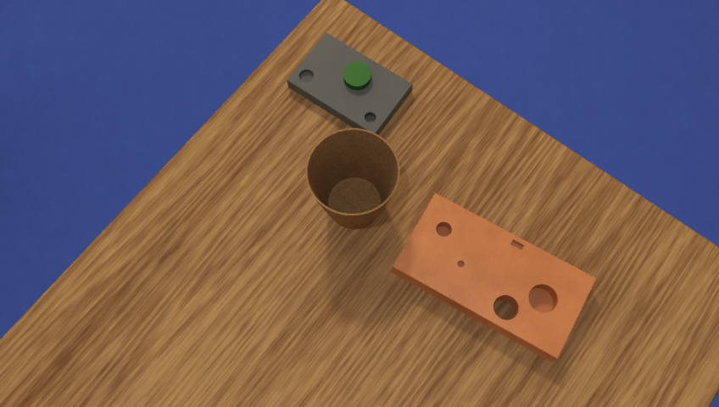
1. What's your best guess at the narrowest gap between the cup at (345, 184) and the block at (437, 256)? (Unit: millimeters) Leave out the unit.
39
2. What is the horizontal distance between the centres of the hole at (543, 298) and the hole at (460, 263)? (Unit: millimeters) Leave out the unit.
89
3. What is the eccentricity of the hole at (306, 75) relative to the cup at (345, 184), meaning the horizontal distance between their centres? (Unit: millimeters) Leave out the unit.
161
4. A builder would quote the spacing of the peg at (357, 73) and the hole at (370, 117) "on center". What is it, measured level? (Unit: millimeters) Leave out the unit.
53
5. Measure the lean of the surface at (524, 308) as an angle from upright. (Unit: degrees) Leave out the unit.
90
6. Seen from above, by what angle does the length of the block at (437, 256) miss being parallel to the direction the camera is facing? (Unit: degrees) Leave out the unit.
58
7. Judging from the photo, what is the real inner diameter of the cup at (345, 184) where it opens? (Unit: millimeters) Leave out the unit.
88
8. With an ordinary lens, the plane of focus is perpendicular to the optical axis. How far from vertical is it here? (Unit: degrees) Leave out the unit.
70
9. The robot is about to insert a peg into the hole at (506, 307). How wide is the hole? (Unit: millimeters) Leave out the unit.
25
